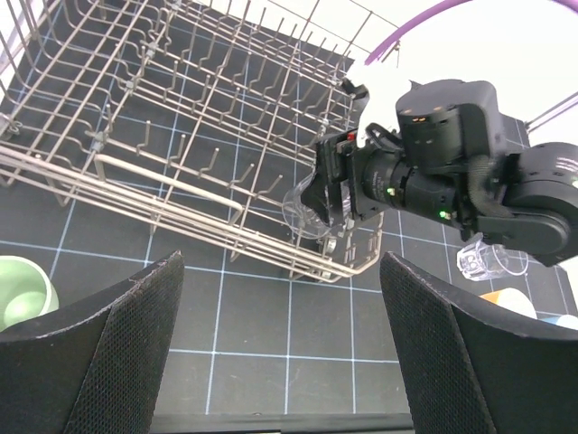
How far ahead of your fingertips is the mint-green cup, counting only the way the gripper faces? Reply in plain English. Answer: Around 11.3 centimetres to go.
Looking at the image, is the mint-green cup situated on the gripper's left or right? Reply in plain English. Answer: Left, I think.
